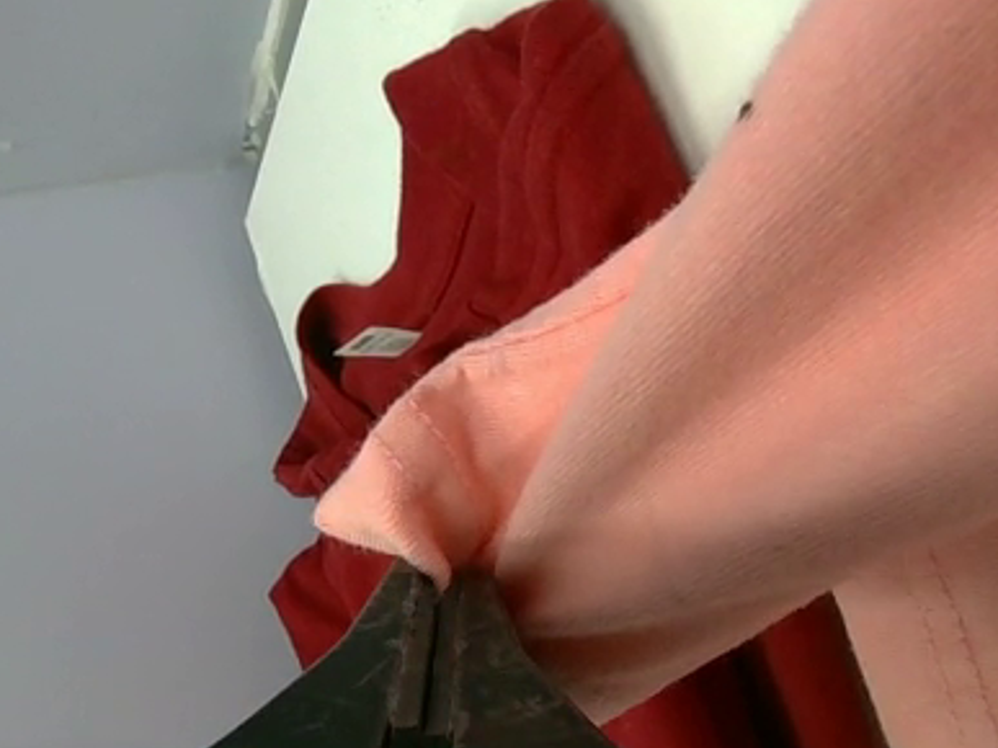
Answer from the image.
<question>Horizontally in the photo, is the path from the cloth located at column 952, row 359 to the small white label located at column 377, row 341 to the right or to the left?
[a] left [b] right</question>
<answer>a</answer>
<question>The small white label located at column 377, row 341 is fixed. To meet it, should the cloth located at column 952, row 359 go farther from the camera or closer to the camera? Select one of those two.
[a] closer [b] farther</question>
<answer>b</answer>
